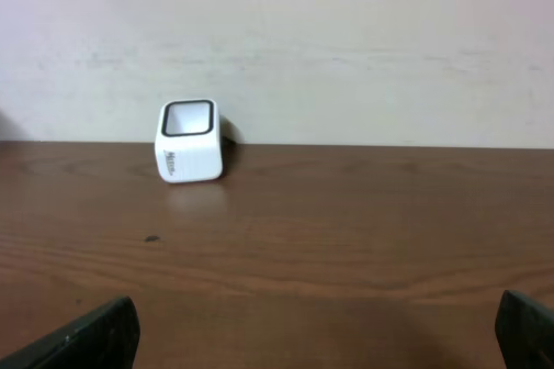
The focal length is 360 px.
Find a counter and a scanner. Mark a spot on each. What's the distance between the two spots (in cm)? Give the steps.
Counter: pixel (404, 253), depth ≈ 37.0 cm
Scanner: pixel (190, 140), depth ≈ 48.3 cm
Gap across the image ≈ 29.4 cm
Depth gap = 48.3 - 37.0 = 11.3 cm
Straight-line distance = √(gap across the image² + depth gap²) = √(29.4² + 11.3²) = 31.5 cm
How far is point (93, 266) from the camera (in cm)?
36.0
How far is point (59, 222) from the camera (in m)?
0.430
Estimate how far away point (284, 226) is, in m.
0.414
